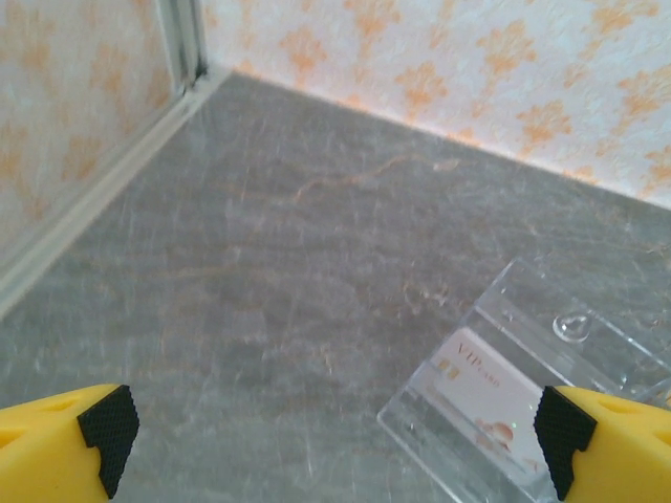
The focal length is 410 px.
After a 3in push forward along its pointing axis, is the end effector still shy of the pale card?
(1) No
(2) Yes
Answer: 2
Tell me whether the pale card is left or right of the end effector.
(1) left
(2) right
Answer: 2
